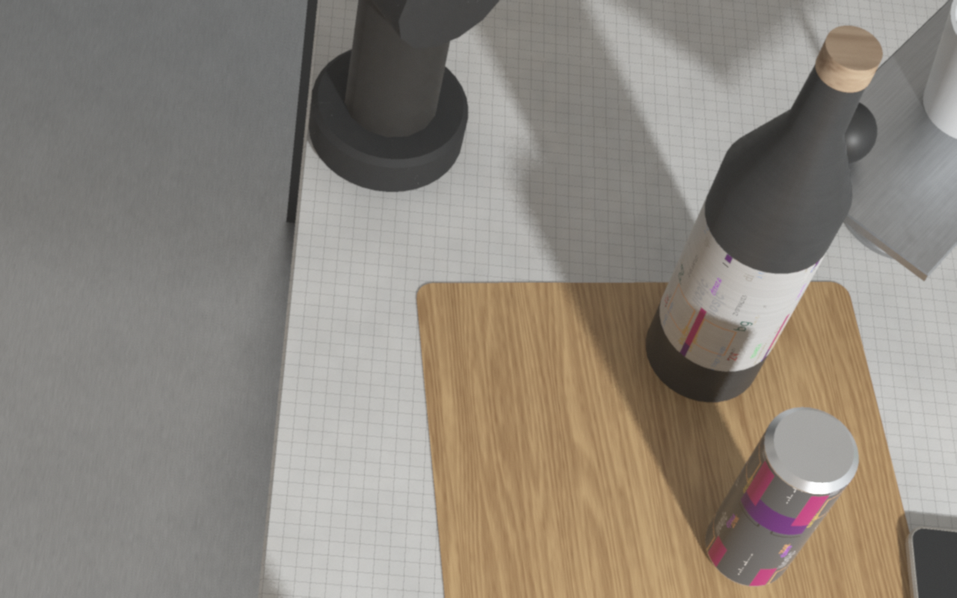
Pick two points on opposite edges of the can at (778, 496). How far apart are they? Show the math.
Physical size ≈ 5.1 cm
Opposite edges: (742, 470), (818, 524)
Size in pixels = √((818 - 742)² + (524 - 470)²) = 93 px
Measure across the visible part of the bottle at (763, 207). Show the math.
Physical size ≈ 7.3 cm
Opposite edges: (712, 185), (833, 239)
Size in pixels = √((833 - 712)² + (239 - 185)²) = 133 px
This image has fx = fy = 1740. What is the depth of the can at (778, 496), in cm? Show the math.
Depth = focal length · physical size / size in pixels = 1740 · 5.1 / 93 = 95.4 cm
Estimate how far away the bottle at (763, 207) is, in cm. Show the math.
Depth = focal length · physical size / size in pixels = 1740 · 7.3 / 133 = 95.5 cm
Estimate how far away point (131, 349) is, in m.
2.127
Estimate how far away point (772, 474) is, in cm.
94.0
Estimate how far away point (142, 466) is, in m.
2.045
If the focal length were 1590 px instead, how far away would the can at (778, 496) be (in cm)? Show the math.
Depth = focal length · physical size / size in pixels = 1590 · 5.1 / 93 = 87.2 cm
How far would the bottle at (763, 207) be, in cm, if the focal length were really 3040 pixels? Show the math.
Depth = focal length · physical size / size in pixels = 3040 · 7.3 / 133 = 166.9 cm
